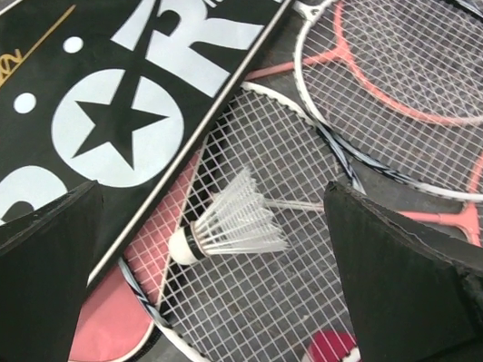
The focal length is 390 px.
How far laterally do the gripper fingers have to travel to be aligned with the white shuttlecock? Estimate: 1.4 cm right.
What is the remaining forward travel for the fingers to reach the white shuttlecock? Something like 3.9 cm.
